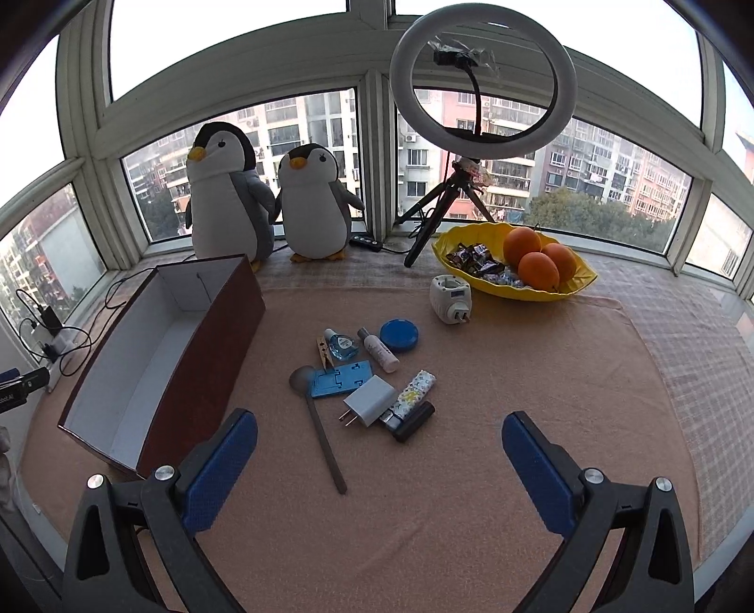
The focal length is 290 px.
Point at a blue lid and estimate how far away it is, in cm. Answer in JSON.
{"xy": [398, 335], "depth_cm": 37.4}
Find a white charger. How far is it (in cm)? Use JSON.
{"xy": [369, 401], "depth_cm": 29.4}
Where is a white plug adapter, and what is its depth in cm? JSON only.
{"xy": [450, 294], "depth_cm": 37.4}
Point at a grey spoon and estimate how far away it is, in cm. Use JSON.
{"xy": [321, 425], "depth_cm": 29.8}
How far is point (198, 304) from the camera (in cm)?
42.7
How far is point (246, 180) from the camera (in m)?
0.437
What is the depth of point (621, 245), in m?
0.566
